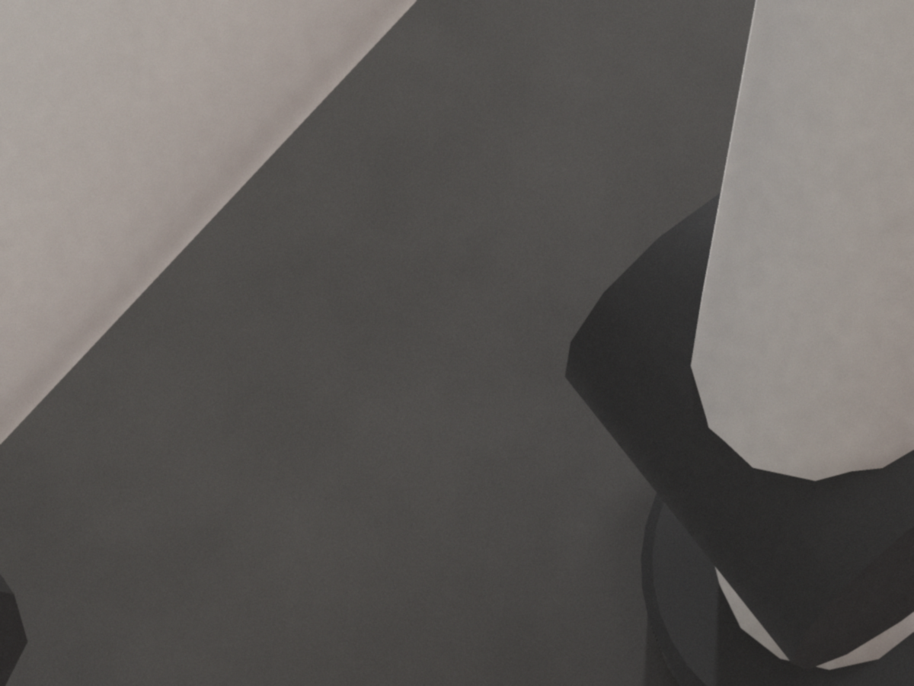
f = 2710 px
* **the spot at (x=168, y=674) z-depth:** 0.91 metres
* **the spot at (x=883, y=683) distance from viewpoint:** 0.83 metres
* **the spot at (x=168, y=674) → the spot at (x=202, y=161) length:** 0.57 metres
